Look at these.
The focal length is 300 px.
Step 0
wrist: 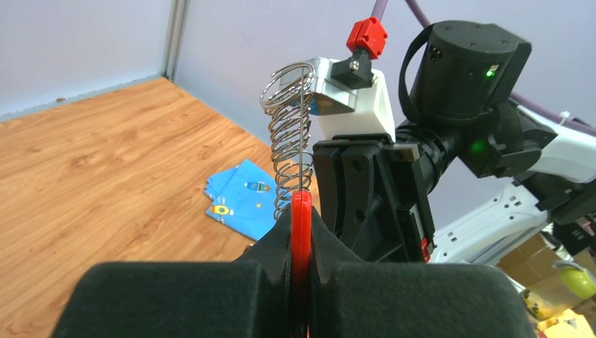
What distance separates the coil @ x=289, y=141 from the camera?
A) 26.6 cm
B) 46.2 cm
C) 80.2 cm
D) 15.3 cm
D
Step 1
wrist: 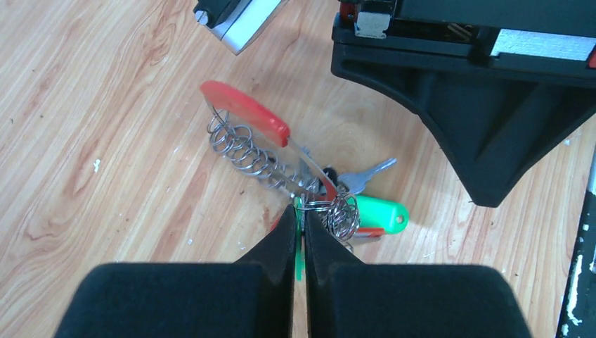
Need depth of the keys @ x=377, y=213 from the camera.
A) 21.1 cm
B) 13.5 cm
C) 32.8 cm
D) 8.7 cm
A
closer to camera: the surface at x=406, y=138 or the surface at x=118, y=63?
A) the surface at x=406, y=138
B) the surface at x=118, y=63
A
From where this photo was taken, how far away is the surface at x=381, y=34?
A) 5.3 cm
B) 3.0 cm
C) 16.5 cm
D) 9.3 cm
D
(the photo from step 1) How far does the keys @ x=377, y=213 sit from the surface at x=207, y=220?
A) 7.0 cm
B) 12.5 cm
B
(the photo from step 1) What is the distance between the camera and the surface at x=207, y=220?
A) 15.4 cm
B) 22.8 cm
B
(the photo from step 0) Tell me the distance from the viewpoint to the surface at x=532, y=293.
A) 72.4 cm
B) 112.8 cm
A
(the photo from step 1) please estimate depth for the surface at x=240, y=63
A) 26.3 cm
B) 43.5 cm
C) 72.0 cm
A
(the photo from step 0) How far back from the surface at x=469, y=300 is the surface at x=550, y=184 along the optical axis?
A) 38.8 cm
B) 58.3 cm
A
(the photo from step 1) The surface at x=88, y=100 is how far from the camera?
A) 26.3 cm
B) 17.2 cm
A
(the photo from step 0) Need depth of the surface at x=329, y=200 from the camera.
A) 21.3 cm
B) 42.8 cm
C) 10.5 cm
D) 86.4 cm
A
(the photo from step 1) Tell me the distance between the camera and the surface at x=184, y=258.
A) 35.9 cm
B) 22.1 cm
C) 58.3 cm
B
